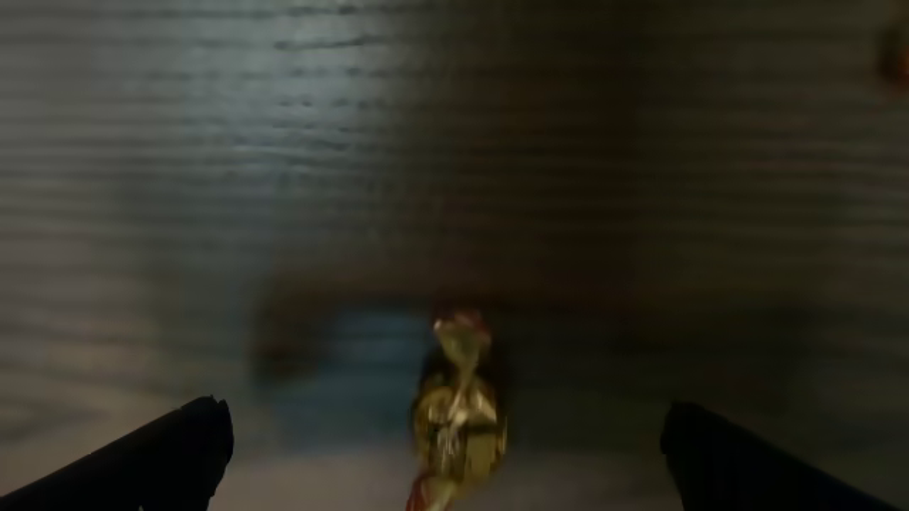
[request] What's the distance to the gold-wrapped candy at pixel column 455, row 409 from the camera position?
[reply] 98 mm
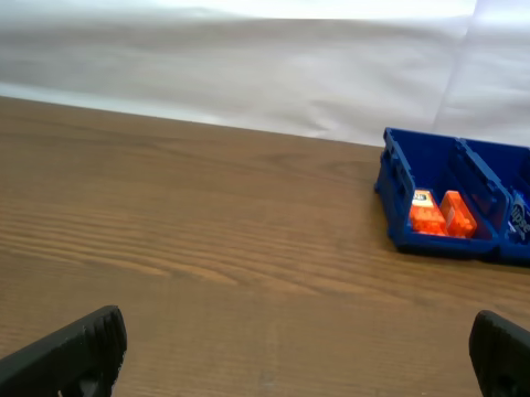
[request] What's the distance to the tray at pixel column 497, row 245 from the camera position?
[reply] 354 mm
